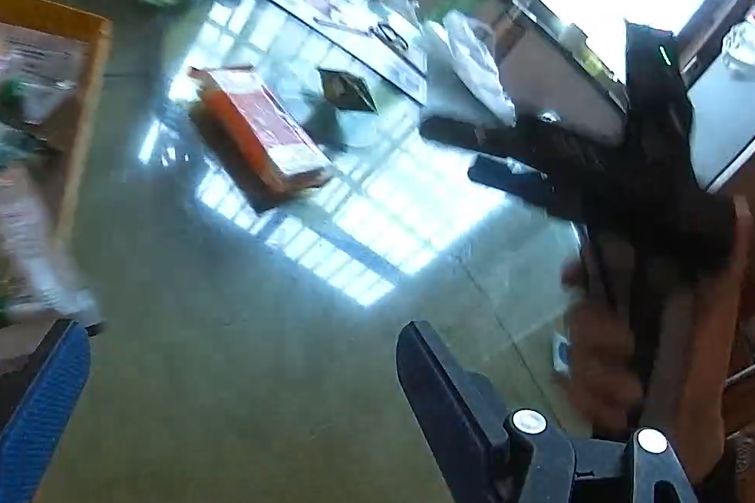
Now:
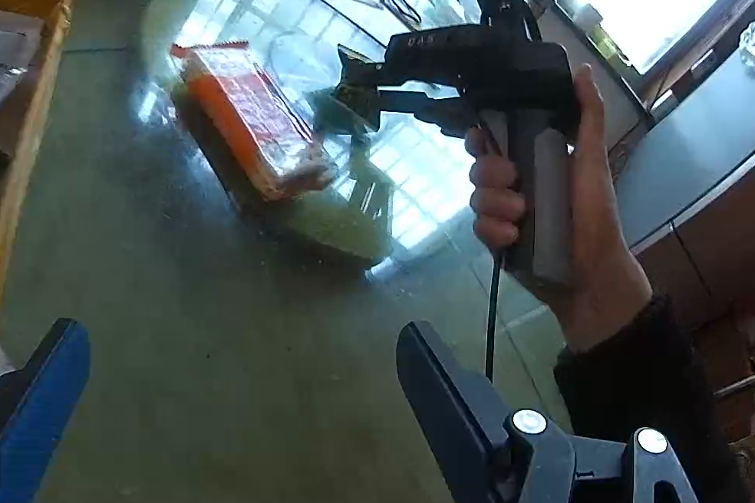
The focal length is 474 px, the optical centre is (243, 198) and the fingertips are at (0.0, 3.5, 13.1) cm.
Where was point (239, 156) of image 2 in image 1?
[250, 160]
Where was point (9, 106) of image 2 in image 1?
[63, 111]
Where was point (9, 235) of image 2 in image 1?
[75, 205]
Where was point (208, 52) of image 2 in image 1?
[220, 73]
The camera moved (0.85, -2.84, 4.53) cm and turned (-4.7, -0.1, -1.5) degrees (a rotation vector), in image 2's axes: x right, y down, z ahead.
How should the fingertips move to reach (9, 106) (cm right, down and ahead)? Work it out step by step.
Same point in image 1: (63, 111)
Lens distortion: too large to triangulate
Depth by eye ≈ 20.0 cm
Right of the camera ≈ -11.0 cm
Down from the camera ≈ -4.3 cm
From the fingertips = (right, down, depth) - fingertips = (-11.0, -4.3, 20.0) - (0.0, 3.5, 13.1) = (-11.0, -7.8, 6.9) cm
Between the fingers? no
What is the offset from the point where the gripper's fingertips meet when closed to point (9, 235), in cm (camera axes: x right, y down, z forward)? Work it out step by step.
Same point in image 1: (75, 205)
Lens distortion: significant, but it mostly cancels in the depth
Without the rotation = (75, 205) rotated by (4.7, 0.1, 1.5) degrees = (76, 162)
Parallax in y = 162 - 235 = -73 px
Pixels from centre = 162 - 198 = -36 px
Depth = (focal length × move down - pixels from centre × move ahead) / parallax = (474 × (-2.84) - (-36) × 4.53) / (-73) = (-1346.16 - (-163.08)) / (-73) = -1183.08 / (-73) = 16.2 cm
Right of the camera ≈ -8.7 cm
Down from the camera ≈ 1.4 cm
From the fingertips = (right, down, depth) - fingertips = (-8.7, 1.4, 16.2) - (0.0, 3.5, 13.1) = (-8.7, -2.1, 3.1) cm
Between the fingers? no
